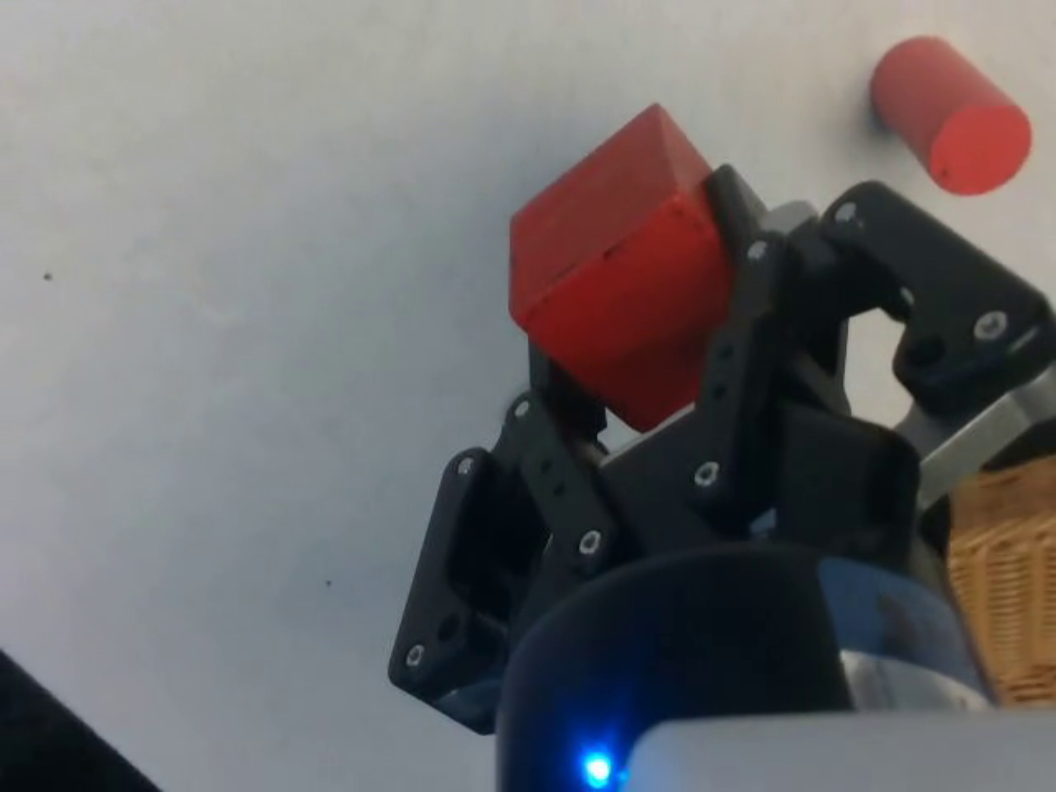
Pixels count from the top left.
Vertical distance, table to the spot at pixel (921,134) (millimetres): 49
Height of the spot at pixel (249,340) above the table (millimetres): 0
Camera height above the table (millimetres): 333
